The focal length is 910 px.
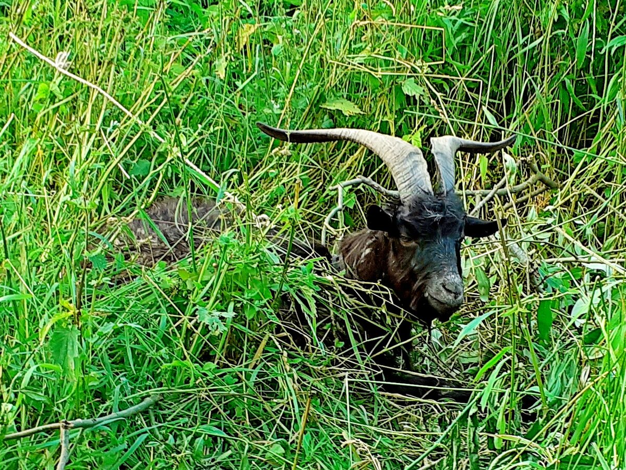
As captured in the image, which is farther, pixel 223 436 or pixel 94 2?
pixel 94 2

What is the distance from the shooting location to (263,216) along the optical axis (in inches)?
146

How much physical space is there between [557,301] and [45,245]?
6.17ft

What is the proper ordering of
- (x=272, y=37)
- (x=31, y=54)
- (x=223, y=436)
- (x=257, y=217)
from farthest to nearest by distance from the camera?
(x=272, y=37) → (x=31, y=54) → (x=257, y=217) → (x=223, y=436)

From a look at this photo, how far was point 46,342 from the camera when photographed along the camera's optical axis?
10.2ft

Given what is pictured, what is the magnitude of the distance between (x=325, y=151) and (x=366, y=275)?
44.3 inches

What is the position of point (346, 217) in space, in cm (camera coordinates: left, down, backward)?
(-19, -10, -508)

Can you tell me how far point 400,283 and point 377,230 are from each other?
0.28m

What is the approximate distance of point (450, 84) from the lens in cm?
555

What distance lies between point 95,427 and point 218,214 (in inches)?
70.8

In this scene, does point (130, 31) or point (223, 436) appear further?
point (130, 31)

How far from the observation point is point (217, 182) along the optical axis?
4914 millimetres

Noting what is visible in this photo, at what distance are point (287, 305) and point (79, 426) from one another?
1.55 meters

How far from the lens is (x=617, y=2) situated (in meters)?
5.34

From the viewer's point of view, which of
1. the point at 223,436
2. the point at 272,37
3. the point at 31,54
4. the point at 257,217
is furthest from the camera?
the point at 272,37

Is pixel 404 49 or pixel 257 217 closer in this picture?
pixel 257 217

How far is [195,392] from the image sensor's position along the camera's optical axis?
325 cm

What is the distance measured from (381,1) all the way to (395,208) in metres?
1.84

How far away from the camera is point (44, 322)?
3072mm

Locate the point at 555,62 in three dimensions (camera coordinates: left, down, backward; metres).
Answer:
(-1.45, -1.03, -5.44)

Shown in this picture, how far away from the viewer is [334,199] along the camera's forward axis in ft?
16.5

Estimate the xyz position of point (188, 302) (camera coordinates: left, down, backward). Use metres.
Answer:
(0.48, 0.26, -3.51)

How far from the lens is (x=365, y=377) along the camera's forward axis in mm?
3961
